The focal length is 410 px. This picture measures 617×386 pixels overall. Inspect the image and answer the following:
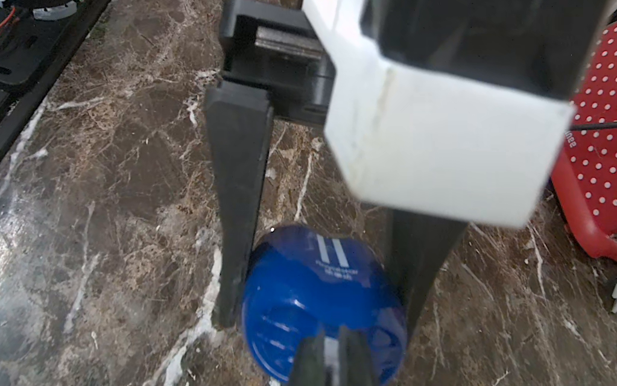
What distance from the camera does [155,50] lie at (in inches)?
15.39

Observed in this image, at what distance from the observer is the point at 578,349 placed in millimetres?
411

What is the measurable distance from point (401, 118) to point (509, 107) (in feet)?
0.050

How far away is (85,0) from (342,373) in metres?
0.417

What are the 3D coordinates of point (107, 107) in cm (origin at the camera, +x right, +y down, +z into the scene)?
(-17.0, -6.9, 34.7)

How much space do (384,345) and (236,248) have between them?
0.054 metres

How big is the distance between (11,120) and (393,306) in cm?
31.8

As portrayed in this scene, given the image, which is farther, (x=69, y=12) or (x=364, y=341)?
(x=69, y=12)

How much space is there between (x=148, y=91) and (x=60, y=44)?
81 mm

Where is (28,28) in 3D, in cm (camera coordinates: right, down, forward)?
(-23.6, -13.1, 33.8)

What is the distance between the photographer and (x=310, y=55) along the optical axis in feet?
0.426

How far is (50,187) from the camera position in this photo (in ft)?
0.996

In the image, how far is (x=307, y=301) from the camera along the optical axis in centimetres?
12.4

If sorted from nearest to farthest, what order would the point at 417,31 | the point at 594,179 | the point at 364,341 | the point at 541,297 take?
1. the point at 417,31
2. the point at 364,341
3. the point at 541,297
4. the point at 594,179

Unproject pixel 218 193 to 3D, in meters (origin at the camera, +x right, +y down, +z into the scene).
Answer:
(-0.028, -0.001, 0.133)

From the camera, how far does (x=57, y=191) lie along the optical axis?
0.998 ft

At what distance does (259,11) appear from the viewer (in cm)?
12.3

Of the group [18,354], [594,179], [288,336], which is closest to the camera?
[288,336]

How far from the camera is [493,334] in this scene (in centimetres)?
38.3

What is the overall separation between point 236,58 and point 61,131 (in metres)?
0.254

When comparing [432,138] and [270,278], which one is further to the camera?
[270,278]

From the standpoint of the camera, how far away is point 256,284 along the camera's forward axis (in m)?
0.133

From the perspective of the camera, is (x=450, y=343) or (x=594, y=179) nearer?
(x=450, y=343)
